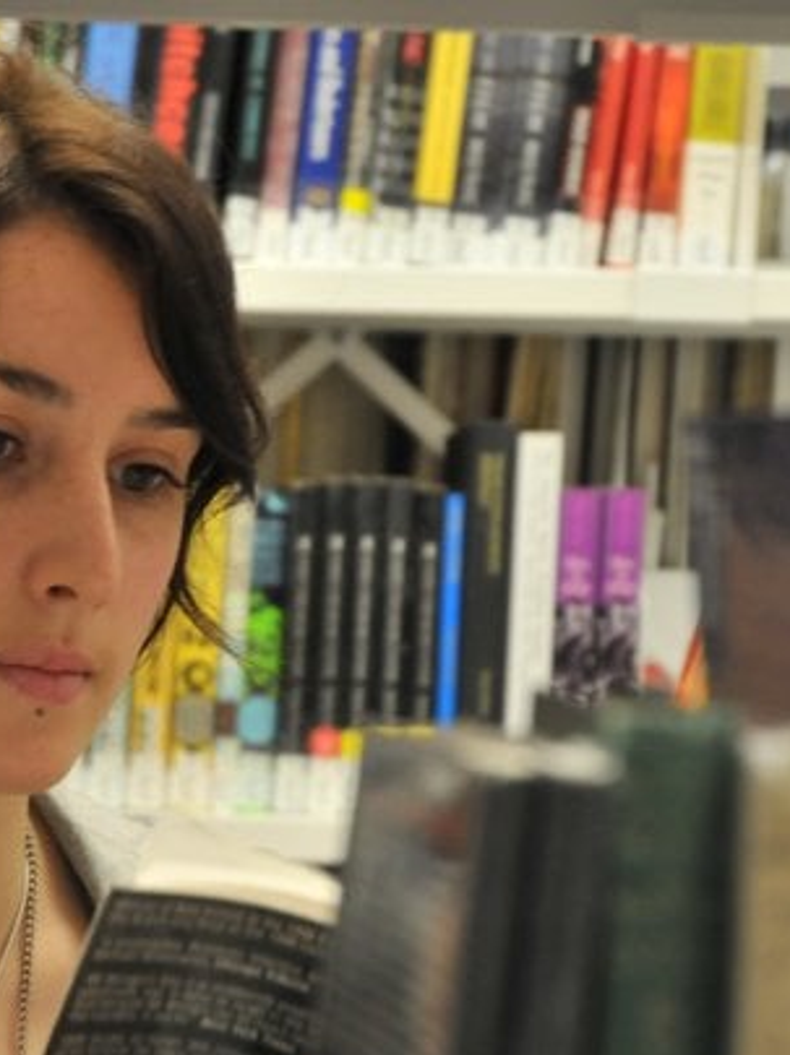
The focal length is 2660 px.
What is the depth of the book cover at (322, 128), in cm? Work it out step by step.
Edges: (335, 28), (310, 256)
Real size ≈ 22.3 cm
Size in the image = sqrt((335 - 310)^2 + (256 - 28)^2) = 229 px
Distance from the camera = focal length * real size / size in the image = 2660 * 22.3 / 229 = 259.0 cm
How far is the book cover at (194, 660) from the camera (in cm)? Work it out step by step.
Edges: (204, 523), (188, 811)
Real size ≈ 28.3 cm
Size in the image = sqrt((204 - 188)^2 + (811 - 523)^2) = 288 px
Distance from the camera = focal length * real size / size in the image = 2660 * 28.3 / 288 = 261.4 cm
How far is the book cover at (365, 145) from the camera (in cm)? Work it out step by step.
Edges: (378, 29), (348, 262)
Real size ≈ 22.9 cm
Size in the image = sqrt((378 - 348)^2 + (262 - 29)^2) = 235 px
Distance from the camera = focal length * real size / size in the image = 2660 * 22.9 / 235 = 259.2 cm
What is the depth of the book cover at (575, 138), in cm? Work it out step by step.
Edges: (583, 37), (562, 265)
Real size ≈ 22.5 cm
Size in the image = sqrt((583 - 562)^2 + (265 - 37)^2) = 229 px
Distance from the camera = focal length * real size / size in the image = 2660 * 22.5 / 229 = 261.4 cm
